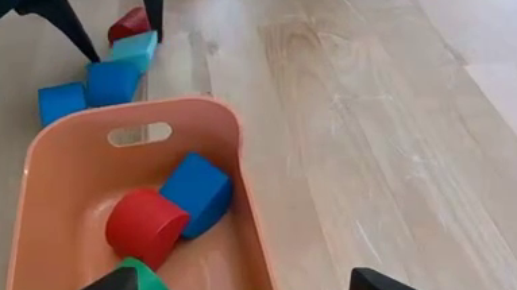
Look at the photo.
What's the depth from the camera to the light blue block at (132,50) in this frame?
32.6 centimeters.
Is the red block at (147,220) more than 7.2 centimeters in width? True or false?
False.
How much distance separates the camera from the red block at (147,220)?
21.2 centimeters.
